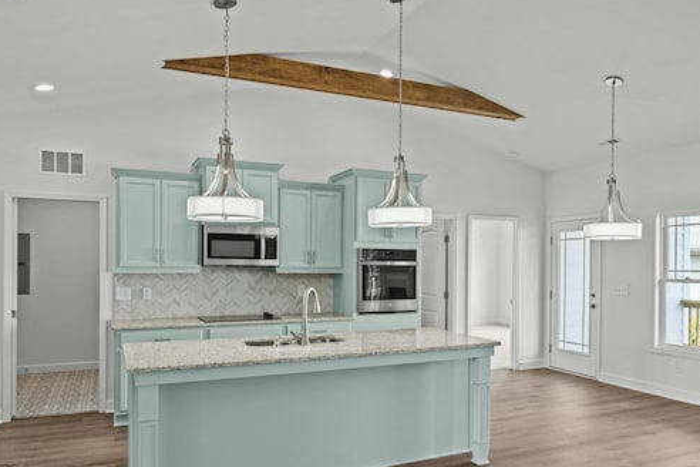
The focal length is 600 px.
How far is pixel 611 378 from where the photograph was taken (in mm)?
6762

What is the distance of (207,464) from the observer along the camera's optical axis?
137 inches

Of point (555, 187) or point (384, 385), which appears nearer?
point (384, 385)

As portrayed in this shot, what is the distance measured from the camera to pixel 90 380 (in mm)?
7006

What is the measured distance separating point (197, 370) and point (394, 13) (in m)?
2.81

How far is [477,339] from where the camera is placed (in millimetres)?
4126

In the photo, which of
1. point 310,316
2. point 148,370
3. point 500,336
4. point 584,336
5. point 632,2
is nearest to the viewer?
point 148,370

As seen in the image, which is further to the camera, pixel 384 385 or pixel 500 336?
pixel 500 336

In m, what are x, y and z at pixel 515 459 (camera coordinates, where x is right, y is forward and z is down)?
(1.19, 4.17, 1.62)

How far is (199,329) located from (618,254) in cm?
471

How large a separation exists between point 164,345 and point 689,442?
4053 millimetres

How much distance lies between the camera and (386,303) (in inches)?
240

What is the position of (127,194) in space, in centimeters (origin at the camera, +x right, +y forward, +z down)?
(-195, 537, -34)

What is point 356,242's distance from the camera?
598 cm

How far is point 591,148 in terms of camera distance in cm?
667

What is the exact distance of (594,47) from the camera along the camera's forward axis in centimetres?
458

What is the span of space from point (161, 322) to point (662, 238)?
519cm

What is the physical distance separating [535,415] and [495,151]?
352cm

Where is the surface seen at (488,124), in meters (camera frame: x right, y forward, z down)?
(1.58, 6.76, -1.23)

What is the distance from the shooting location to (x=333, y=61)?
227 inches

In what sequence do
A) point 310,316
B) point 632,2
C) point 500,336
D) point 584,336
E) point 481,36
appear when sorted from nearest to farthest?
point 632,2 → point 481,36 → point 310,316 → point 584,336 → point 500,336

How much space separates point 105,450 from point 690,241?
19.0 ft

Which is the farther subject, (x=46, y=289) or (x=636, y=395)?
(x=46, y=289)
